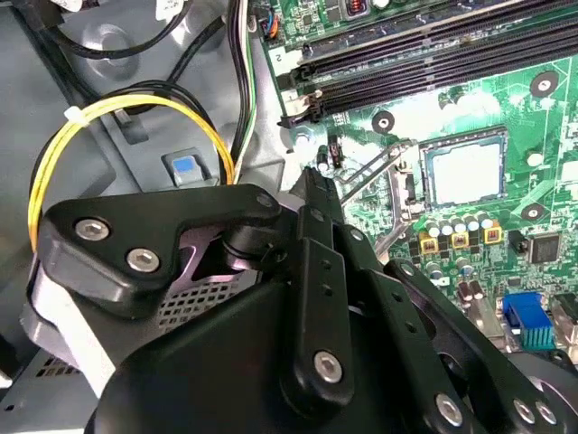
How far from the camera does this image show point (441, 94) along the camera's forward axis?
145mm

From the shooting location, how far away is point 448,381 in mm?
74

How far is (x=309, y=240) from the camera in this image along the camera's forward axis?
0.325 feet

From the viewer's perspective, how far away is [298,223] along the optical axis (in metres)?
0.116

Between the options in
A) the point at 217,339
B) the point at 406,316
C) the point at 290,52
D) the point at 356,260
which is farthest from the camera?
the point at 290,52

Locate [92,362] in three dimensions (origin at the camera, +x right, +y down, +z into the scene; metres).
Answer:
(-0.037, 0.028, 0.067)

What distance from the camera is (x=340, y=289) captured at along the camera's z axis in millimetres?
87

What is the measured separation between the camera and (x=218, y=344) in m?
0.065

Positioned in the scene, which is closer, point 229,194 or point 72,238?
point 72,238

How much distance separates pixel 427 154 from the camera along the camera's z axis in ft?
0.529

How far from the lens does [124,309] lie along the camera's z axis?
0.070 metres

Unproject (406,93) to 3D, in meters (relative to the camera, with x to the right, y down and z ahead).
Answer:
(0.048, -0.050, 0.145)

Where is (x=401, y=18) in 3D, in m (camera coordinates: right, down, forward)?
(0.041, -0.072, 0.129)

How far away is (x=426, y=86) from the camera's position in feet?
0.468

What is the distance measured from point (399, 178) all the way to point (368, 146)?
23 millimetres

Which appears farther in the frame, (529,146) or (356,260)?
(529,146)

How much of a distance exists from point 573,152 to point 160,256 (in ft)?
0.567

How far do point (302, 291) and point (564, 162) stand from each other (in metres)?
0.147

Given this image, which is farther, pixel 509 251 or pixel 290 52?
pixel 509 251

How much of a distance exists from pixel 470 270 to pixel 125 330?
184 millimetres

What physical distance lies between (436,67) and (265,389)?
0.131 metres

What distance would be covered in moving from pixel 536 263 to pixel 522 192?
0.048 m

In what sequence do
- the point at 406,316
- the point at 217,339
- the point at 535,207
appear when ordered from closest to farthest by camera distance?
the point at 217,339
the point at 406,316
the point at 535,207
